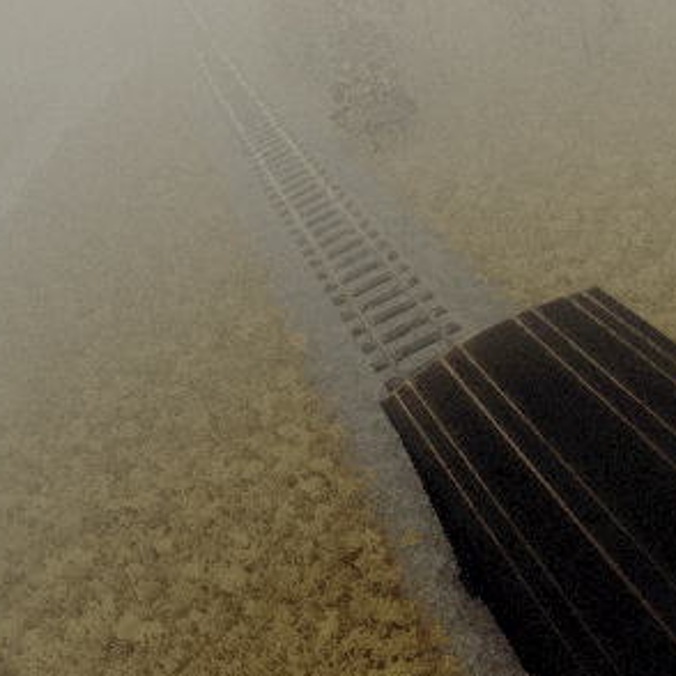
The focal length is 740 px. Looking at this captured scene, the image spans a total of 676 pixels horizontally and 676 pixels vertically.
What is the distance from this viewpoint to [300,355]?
2135cm

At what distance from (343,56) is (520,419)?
95.4ft

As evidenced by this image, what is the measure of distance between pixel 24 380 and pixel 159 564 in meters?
13.2

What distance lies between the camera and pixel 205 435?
2076 cm

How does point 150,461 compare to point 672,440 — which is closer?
point 672,440

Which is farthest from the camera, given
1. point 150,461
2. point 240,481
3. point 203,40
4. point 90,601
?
point 203,40

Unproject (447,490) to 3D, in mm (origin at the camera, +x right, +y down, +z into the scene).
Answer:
(1273, 1788, 8257)

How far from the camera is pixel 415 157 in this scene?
29796 millimetres

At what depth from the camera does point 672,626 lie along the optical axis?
574 cm

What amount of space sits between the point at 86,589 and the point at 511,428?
12874 millimetres

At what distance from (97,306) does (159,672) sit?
19.2 metres

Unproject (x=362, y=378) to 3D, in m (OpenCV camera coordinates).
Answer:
(0.68, 1.14, 19.15)

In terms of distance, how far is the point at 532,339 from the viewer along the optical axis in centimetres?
951

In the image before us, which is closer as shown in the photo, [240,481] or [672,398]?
[672,398]

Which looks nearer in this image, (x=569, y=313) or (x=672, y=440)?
(x=672, y=440)

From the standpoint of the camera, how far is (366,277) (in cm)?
2310

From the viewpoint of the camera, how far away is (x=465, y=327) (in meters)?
19.0

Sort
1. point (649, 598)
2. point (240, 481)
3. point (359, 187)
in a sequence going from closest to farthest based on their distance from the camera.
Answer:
point (649, 598), point (240, 481), point (359, 187)

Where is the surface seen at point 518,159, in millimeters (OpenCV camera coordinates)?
(6360, -5999, 26271)
